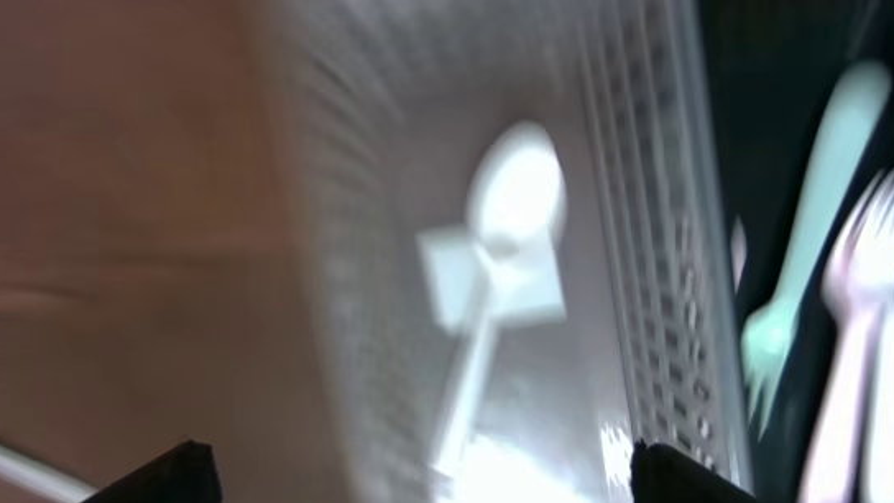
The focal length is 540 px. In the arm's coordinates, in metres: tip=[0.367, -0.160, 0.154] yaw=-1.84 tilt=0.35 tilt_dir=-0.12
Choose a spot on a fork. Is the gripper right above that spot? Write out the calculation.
Fork: at (858, 99)
Going straight down, the gripper lands at: (435, 313)
Error right in the image ≈ 0.186 m
Error up in the image ≈ 0.102 m
Image right, in the arm's axes = (cos(yaw), sin(yaw)) = (cos(-1.84), sin(-1.84)) = (-0.266, -0.964)
Image up, in the arm's axes = (-sin(yaw), cos(yaw)) = (0.964, -0.266)
Move = error right * image right + error up * image up = 0.186 * (-0.266, -0.964) + 0.102 * (0.964, -0.266) = (0.049, -0.206) m
Target = tip + move = (0.367, -0.160) + (0.049, -0.206) = (0.416, -0.366) m
Length of the move = sqrt(0.049^2 + (-0.206)^2) = 0.212 m
Lined up (within 0.02 m)? 0.212 >= 0.02, so no
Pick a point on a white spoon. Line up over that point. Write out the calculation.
White spoon: at (515, 216)
Going straight down, the gripper lands at: (435, 313)
Error right in the image ≈ 0.037 m
Error up in the image ≈ 0.049 m
Image right, in the arm's axes = (cos(yaw), sin(yaw)) = (cos(-1.84), sin(-1.84)) = (-0.266, -0.964)
Image up, in the arm's axes = (-sin(yaw), cos(yaw)) = (0.964, -0.266)
Move = error right * image right + error up * image up = 0.037 * (-0.266, -0.964) + 0.049 * (0.964, -0.266) = (0.037, -0.049) m
Target = tip + move = (0.367, -0.160) + (0.037, -0.049) = (0.404, -0.209) m
Length of the move = sqrt(0.037^2 + (-0.049)^2) = 0.061 m
Lined up to begin with (within 0.02 m)? 0.061 >= 0.02, so no
